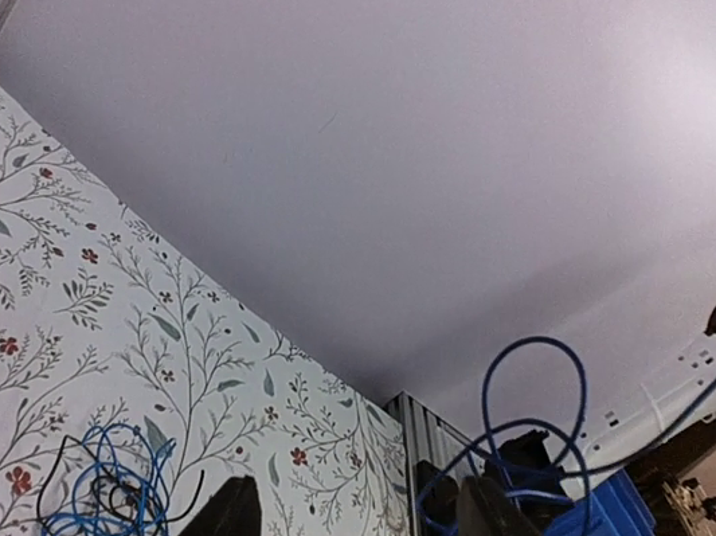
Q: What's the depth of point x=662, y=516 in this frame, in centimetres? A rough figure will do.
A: Estimated at 243 cm.
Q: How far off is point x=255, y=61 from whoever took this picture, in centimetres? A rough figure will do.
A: 43 cm, roughly.
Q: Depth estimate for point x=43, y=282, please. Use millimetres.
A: 286 mm or so.
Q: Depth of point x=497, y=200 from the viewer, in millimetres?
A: The depth is 496 mm.
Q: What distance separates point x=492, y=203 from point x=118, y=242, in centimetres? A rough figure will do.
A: I get 39 cm.
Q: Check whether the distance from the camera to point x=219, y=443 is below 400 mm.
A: yes
